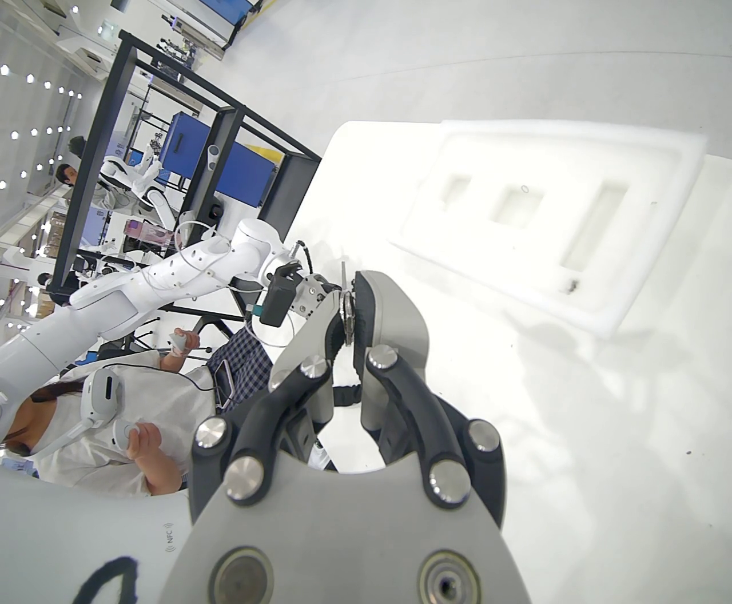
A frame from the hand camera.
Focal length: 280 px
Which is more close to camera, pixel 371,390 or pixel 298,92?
pixel 371,390
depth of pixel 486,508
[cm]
5.7 centimeters
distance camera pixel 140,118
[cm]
375.1 centimeters
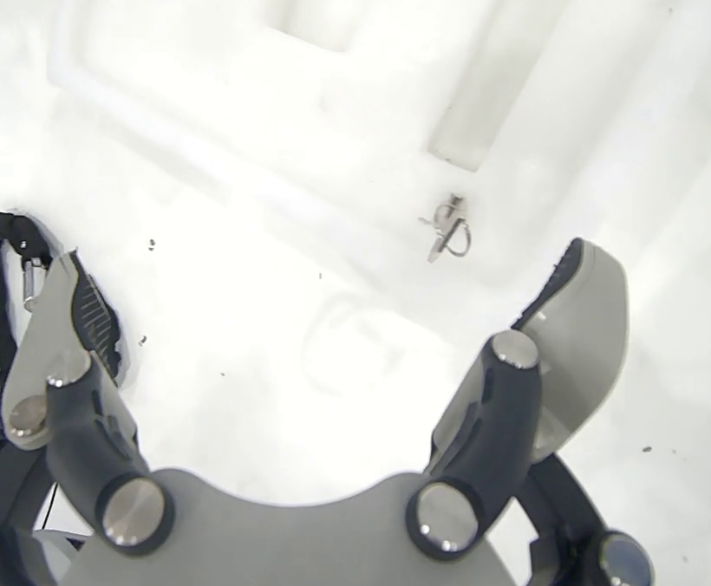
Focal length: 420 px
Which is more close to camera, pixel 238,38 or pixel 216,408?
pixel 238,38
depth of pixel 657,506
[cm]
21.7 centimeters
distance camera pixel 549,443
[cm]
9.0 centimeters
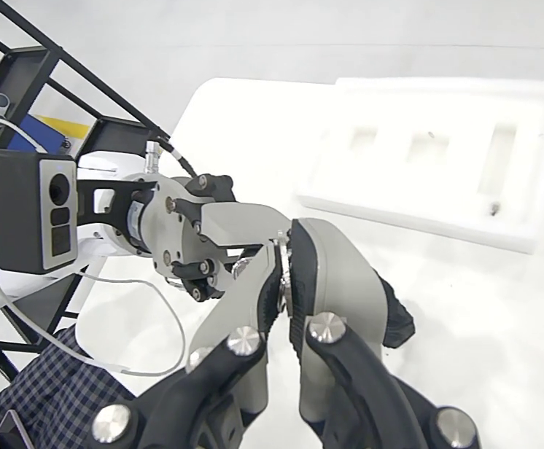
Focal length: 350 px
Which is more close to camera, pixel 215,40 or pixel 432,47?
pixel 432,47
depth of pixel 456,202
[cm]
39.9 centimeters
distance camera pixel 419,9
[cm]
134.8 centimeters
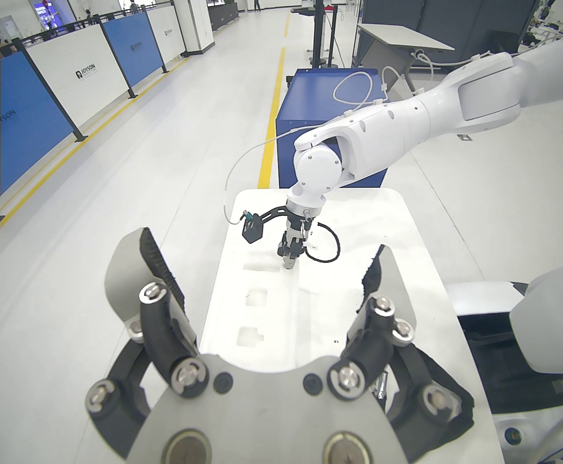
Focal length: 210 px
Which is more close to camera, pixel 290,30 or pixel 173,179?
pixel 173,179
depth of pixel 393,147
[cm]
31.9 centimeters
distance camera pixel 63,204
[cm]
183.3 centimeters
